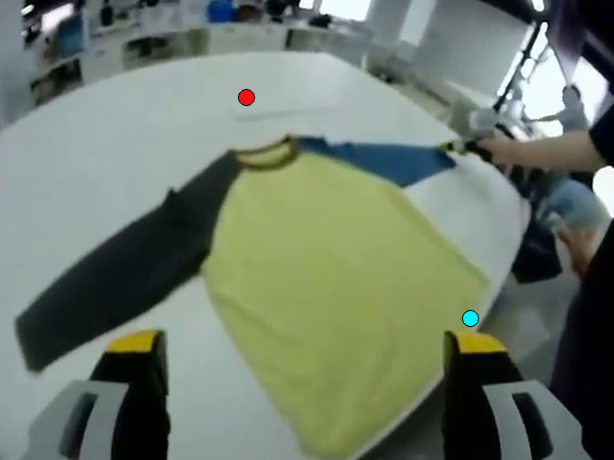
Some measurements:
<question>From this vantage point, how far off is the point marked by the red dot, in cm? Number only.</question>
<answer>54.4</answer>
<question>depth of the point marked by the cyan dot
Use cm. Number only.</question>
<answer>29.5</answer>
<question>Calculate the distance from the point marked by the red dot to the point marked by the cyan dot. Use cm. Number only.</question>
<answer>65.4</answer>
